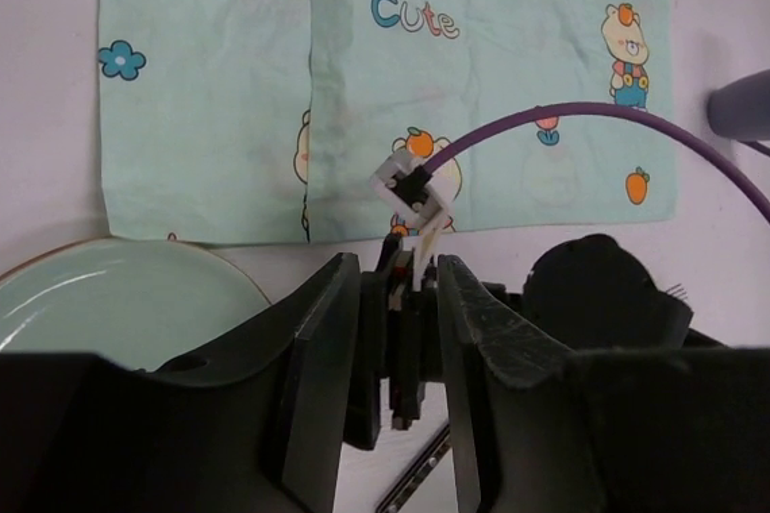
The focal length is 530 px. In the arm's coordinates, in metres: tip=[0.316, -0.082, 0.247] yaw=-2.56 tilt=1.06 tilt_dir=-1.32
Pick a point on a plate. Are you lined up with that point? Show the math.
Plate: pixel (137, 303)
Going straight down, the gripper lands at: (232, 255)
Gap right in the image ≈ -0.057 m
Gap up in the image ≈ -0.028 m
Image right, in the arm's axes = (cos(yaw), sin(yaw)) = (cos(-2.56), sin(-2.56)) = (-0.836, -0.549)
Image up, in the arm's axes = (-sin(yaw), cos(yaw)) = (0.549, -0.836)
Move = gap right × image right + gap up × image up = -0.057 × (-0.836, -0.549) + (-0.028) × (0.549, -0.836) = (0.032, 0.055) m
Goal = tip + move = (0.316, -0.082) + (0.032, 0.055) = (0.348, -0.027) m
Distance to move = √(0.032² + 0.055²) = 0.064 m
Lined up (within 0.02 m)? 0.064 ≥ 0.02, so no
